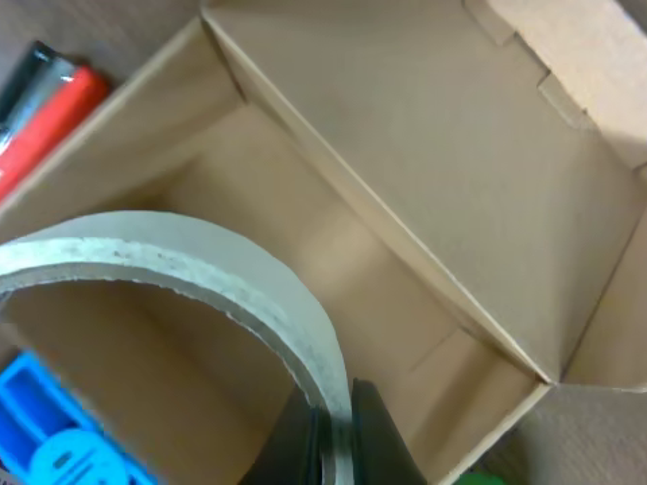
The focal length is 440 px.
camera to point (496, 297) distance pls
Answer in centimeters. 16.0 centimetres
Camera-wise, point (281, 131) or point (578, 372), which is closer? point (578, 372)
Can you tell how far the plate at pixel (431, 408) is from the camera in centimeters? The camera can't see the plate from here.
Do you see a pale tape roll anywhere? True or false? true
